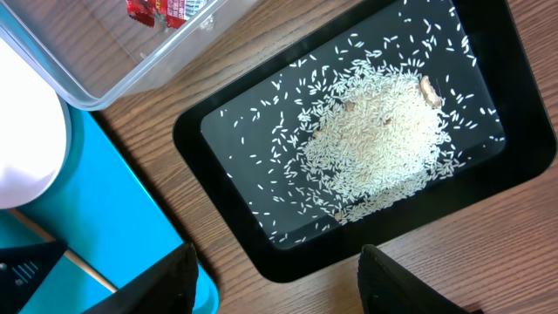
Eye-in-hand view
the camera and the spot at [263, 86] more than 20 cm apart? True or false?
True.
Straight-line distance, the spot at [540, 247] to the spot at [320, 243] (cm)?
It's about 22.5 cm.
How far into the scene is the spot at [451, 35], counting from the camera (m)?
Its depth is about 0.242 m.
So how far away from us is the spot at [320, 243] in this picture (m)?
Around 0.295 m.
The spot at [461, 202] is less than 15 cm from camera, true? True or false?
False.
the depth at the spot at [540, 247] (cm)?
The spot at [540, 247] sits about 28.8 cm away.
